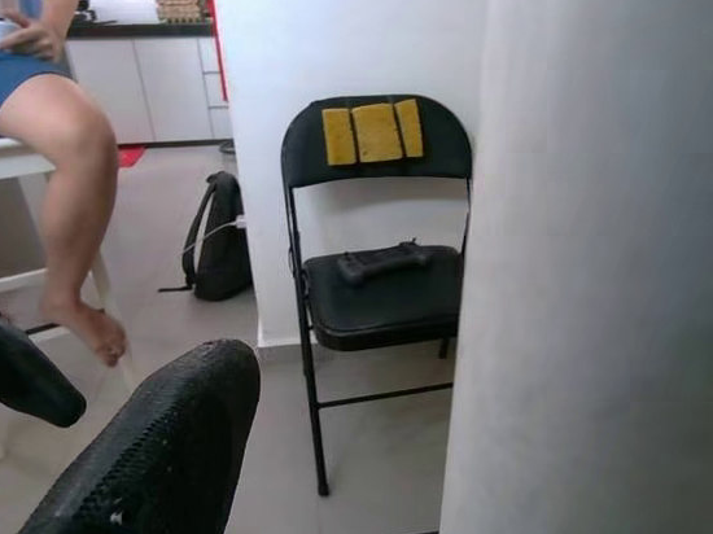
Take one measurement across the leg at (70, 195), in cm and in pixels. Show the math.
True size: about 50.3 cm
Opposite edges: (35, 77), (118, 358)
Size in the image = sqrt((118 - 35)^2 + (358 - 77)^2) = 293 px
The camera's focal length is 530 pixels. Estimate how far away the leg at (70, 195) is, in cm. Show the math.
Distance = focal length * true size / size in the image = 530 * 50.3 / 293 = 91.0 cm
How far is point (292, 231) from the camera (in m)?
0.955
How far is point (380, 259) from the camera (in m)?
1.084
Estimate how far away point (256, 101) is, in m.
0.967
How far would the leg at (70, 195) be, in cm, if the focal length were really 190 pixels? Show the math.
Distance = focal length * true size / size in the image = 190 * 50.3 / 293 = 32.6 cm
